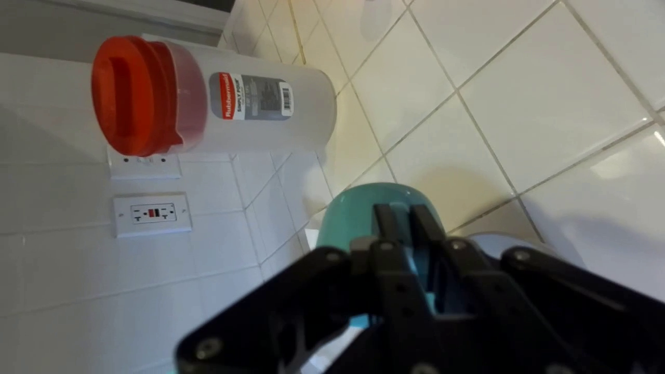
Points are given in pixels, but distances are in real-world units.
The distance of the spot at pixel <605, 130> from the spot at pixel <527, 68> is about seventy-seven millimetres.
Looking through the camera, the spot at pixel <605, 130> is about two hundred sixty-four millimetres away.
The camera's distance to the spot at pixel <25, 141> is greater than its distance to the spot at pixel <527, 68> by two hundred sixty-seven millimetres.
Between the spot at pixel <122, 207> and the spot at pixel <612, 303>, the one closer to the camera is the spot at pixel <612, 303>.
